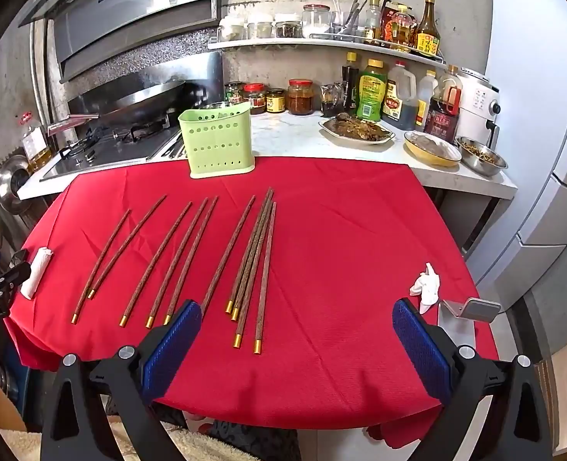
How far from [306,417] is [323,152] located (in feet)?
1.81

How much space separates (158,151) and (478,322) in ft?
2.75

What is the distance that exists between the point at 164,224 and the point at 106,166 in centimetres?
44.2

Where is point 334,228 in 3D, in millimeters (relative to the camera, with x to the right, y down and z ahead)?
(81, -3, 372)

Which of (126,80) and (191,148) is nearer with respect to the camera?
(191,148)

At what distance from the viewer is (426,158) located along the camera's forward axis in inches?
21.10

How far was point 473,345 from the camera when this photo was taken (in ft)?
0.69

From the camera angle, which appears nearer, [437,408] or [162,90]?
[437,408]

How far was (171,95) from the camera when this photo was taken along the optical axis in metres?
0.62

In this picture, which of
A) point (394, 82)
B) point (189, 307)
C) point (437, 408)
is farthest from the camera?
point (394, 82)

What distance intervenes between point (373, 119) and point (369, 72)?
18.5 centimetres

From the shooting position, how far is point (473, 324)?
230mm

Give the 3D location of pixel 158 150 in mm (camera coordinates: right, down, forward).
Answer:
(-380, -243, 619)

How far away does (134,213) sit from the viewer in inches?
16.13

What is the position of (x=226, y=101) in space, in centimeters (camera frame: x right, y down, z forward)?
(-21.8, -47.8, 77.7)

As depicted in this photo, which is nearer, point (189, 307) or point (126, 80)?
point (189, 307)

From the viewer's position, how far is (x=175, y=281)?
30.3 cm

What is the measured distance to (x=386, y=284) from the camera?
29.6 cm

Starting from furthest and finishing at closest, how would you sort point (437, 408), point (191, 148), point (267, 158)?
point (267, 158), point (191, 148), point (437, 408)

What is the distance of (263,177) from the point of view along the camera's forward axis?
18.84 inches

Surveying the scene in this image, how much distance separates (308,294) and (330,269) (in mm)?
49

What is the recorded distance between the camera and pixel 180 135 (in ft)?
2.28

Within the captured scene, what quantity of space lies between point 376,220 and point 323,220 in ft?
0.30
